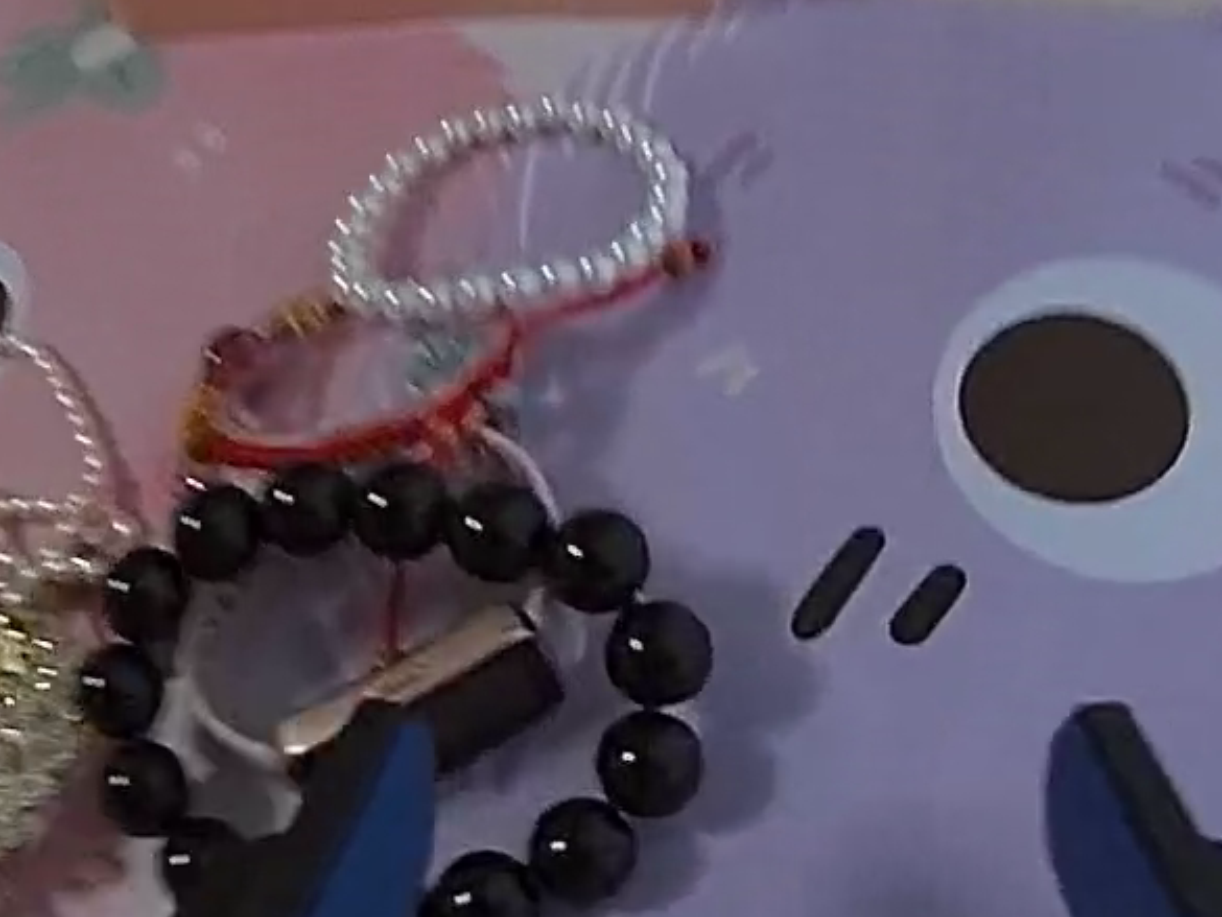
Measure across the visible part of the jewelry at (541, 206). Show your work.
Actual size ≈ 7.2 cm
Opposite edges: (332, 231), (687, 189)
Size in pixels = √((687 - 332)² + (231 - 189)²) = 357 px
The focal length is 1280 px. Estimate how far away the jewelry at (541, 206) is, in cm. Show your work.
Depth = focal length · actual size / size in pixels = 1280 · 7.2 / 357 = 25.8 cm
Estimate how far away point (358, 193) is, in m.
0.267
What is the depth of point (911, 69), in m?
0.273
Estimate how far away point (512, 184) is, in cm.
26.4
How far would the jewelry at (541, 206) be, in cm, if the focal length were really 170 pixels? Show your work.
Depth = focal length · actual size / size in pixels = 170 · 7.2 / 357 = 3.4 cm
